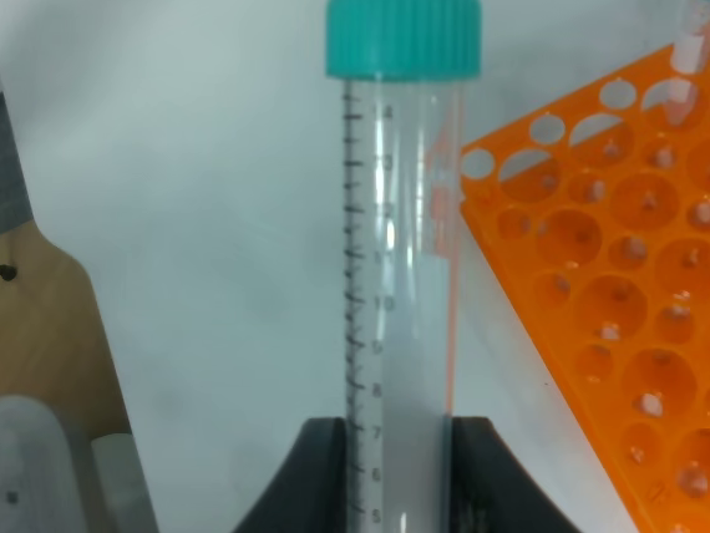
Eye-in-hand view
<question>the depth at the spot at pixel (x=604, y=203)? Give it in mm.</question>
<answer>about 277 mm</answer>
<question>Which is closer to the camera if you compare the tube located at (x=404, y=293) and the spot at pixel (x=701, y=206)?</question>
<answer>the tube located at (x=404, y=293)</answer>
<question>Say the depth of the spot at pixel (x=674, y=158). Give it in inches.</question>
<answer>about 11.2 in</answer>
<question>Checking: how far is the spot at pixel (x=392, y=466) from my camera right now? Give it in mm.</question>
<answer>about 104 mm</answer>
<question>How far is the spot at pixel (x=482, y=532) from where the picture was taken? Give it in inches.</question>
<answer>about 3.7 in</answer>
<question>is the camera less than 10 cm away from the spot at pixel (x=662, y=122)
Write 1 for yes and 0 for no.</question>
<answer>0</answer>
